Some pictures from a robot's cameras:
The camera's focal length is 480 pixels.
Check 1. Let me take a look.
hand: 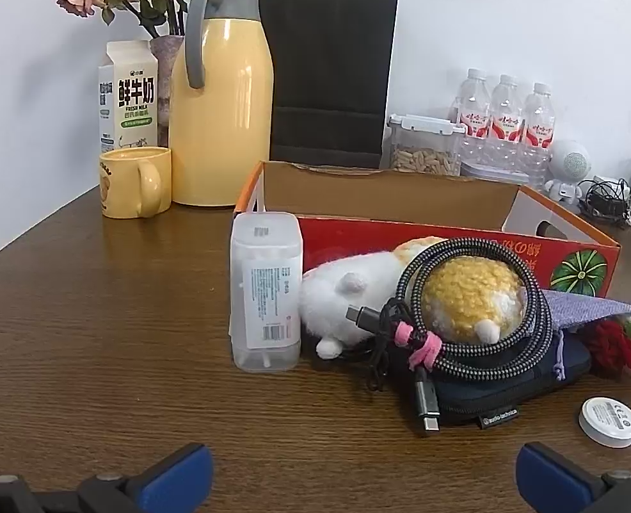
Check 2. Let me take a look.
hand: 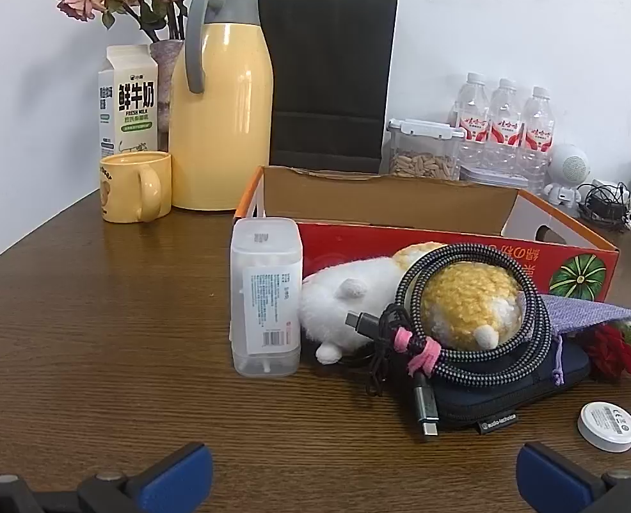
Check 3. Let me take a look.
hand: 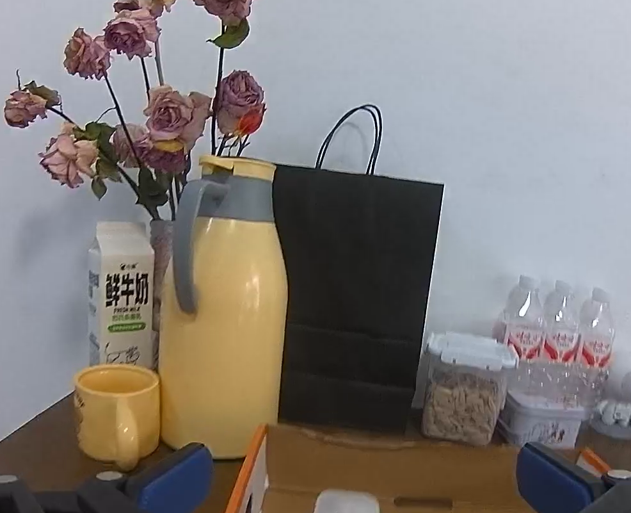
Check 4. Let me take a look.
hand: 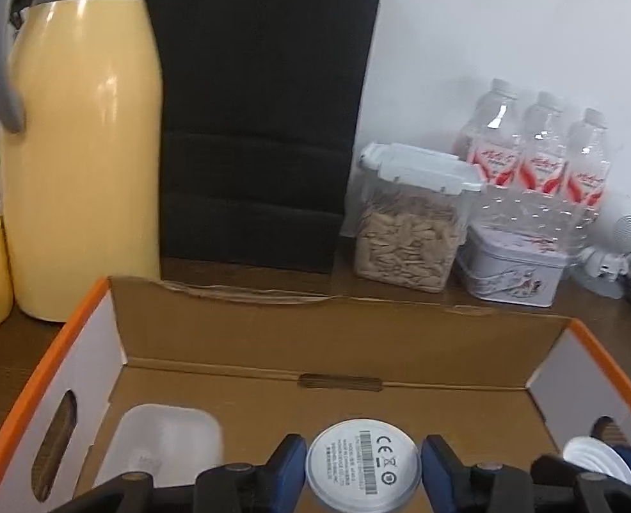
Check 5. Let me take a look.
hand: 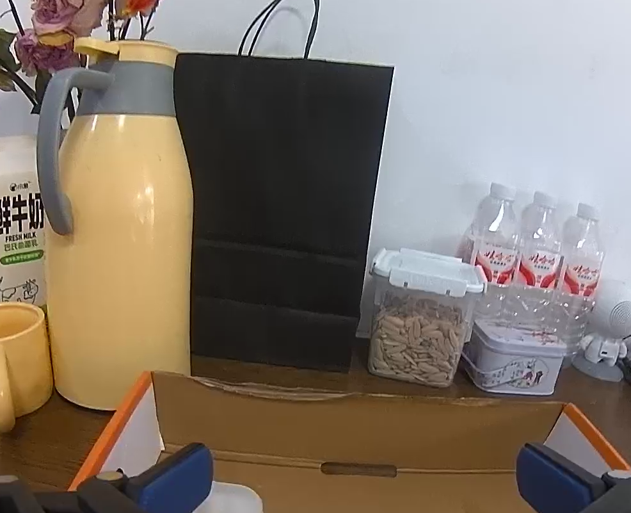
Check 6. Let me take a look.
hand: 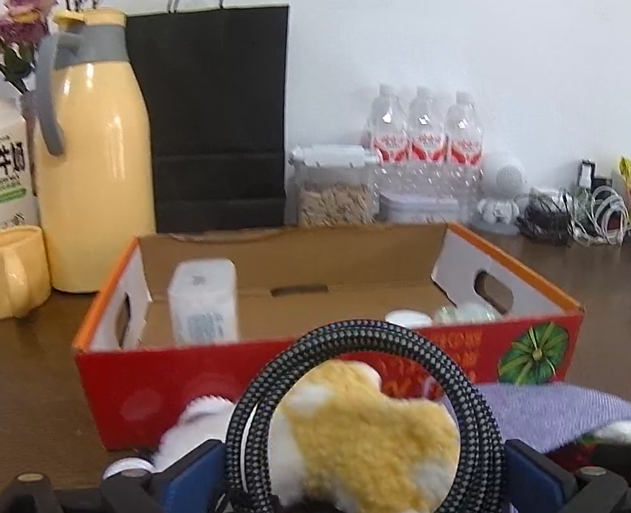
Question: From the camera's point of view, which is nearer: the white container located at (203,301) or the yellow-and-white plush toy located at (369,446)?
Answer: The yellow-and-white plush toy.

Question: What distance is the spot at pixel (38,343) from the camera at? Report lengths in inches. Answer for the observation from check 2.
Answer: 12.2 in.

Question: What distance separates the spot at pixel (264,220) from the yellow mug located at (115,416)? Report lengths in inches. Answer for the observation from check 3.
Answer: 9.7 in.

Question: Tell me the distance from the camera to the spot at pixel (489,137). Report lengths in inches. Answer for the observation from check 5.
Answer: 22.6 in.

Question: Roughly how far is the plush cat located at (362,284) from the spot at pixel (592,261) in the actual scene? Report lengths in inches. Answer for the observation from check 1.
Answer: 9.1 in.

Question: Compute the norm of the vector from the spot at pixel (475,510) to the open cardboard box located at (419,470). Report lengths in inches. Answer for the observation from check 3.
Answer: 2.9 in.

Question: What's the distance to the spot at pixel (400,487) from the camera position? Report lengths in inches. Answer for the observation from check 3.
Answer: 16.4 in.

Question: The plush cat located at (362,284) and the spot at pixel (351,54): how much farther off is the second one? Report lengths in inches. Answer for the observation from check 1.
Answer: 16.4 in.

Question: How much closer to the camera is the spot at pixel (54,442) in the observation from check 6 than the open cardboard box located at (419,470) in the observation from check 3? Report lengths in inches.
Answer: 5.8 in.

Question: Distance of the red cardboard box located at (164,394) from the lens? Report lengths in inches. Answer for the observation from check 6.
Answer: 9.9 in.

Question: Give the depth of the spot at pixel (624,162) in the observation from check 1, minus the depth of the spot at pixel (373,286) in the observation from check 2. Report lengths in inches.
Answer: 21.9 in.

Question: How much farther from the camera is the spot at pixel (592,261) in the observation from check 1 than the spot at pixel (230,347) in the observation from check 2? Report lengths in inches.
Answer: 2.9 in.

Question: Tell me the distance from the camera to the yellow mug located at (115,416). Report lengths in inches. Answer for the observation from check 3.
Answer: 15.9 in.

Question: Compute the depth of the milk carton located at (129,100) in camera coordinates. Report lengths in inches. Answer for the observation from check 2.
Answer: 25.4 in.

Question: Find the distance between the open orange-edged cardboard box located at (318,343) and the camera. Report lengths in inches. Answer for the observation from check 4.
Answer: 12.4 in.

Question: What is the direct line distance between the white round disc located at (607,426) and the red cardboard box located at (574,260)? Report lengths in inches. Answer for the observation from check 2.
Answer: 6.6 in.

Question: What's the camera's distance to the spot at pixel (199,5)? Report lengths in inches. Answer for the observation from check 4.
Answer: 15.9 in.

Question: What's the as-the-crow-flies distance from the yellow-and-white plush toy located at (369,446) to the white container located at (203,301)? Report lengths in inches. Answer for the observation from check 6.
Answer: 6.0 in.

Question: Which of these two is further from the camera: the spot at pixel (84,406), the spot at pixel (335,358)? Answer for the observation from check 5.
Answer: The spot at pixel (335,358).

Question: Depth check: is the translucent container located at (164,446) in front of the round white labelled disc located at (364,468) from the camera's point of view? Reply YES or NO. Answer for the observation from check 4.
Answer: NO.

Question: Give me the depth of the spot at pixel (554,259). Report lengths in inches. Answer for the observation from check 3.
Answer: 26.8 in.

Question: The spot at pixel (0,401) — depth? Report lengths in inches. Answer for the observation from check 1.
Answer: 9.5 in.

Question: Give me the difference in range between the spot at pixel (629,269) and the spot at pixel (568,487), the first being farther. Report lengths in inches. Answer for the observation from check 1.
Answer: 17.5 in.

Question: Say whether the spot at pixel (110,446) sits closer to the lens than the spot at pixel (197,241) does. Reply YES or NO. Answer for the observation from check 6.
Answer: YES.

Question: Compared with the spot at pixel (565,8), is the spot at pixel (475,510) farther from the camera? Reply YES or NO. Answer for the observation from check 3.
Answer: NO.

